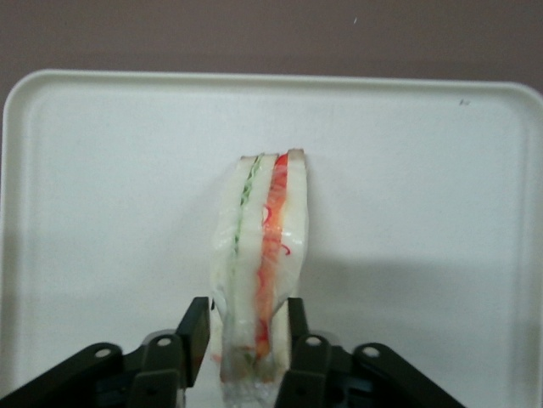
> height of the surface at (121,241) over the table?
Its height is 0 mm.
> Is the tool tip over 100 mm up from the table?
No.
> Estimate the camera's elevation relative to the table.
It's 234 mm up.
